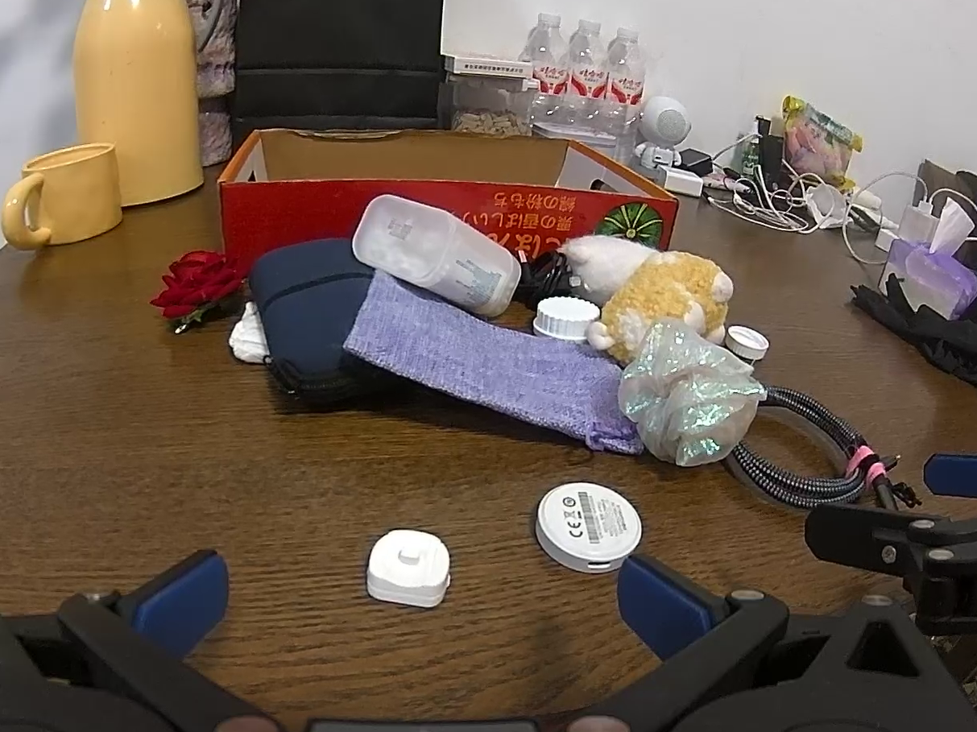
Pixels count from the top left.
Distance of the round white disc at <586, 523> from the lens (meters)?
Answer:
Roughly 0.216 meters.
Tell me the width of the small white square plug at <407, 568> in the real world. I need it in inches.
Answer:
Around 1.1 inches, I'd say.
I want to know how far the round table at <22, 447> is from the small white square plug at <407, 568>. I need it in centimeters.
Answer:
They're about 19.7 centimeters apart.
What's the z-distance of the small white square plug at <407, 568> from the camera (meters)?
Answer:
It's about 0.196 meters away.
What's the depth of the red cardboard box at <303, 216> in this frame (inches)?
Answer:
It's roughly 14.5 inches from the lens.
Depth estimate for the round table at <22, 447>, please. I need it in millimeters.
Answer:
The depth is 242 millimeters.
